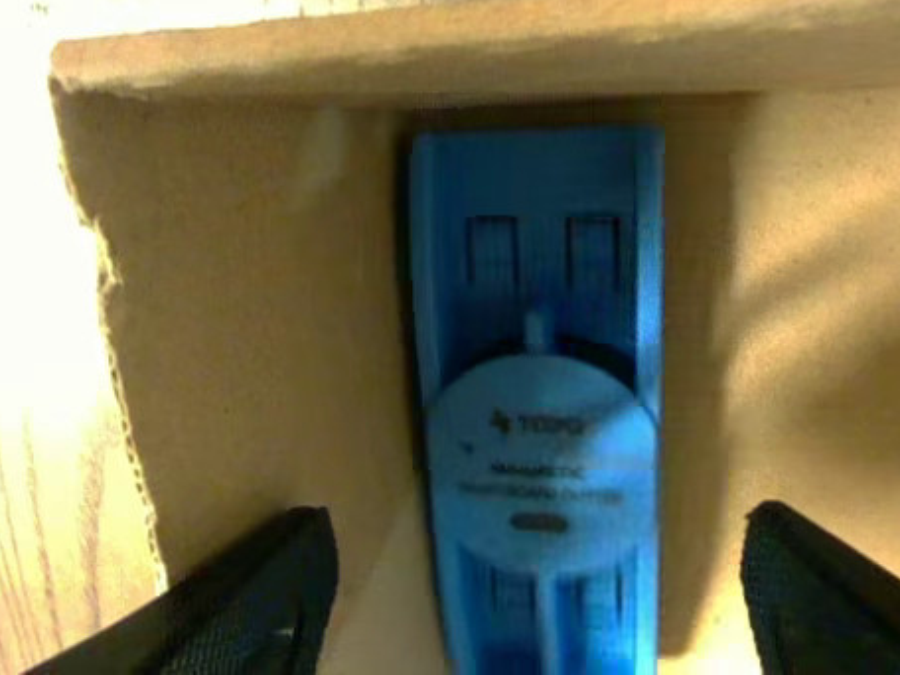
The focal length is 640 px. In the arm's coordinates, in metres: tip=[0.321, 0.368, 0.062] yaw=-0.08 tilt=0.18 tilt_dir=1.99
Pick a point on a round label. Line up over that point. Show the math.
Round label: pixel (535, 419)
Where the gripper would land: (552, 422)
Error right in the picture ≈ -0.004 m
Error up in the picture ≈ 0.001 m
Picture right, in the arm's axes = (cos(yaw), sin(yaw)) = (cos(-0.08), sin(-0.08)) = (0.997, -0.080)
Picture up, in the arm's axes = (-sin(yaw), cos(yaw)) = (0.080, 0.997)
Move = error right * picture right + error up * picture up = -0.004 * (0.997, -0.080) + 0.001 * (0.080, 0.997) = (-0.004, 0.001) m
Goal = tip + move = (0.321, 0.368) + (-0.004, 0.001) = (0.317, 0.369) m
Length of the move = sqrt((-0.004)^2 + 0.001^2) = 0.004 m
Already lined up (within 0.02 m)? 0.004 < 0.02, so yes
